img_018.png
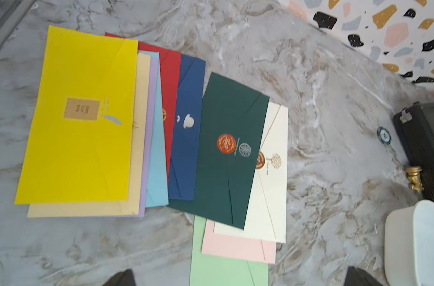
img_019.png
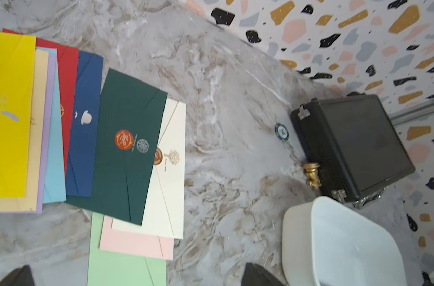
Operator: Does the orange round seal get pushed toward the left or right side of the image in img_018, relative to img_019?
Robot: right
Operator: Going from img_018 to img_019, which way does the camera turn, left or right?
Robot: right
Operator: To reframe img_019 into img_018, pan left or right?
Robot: left
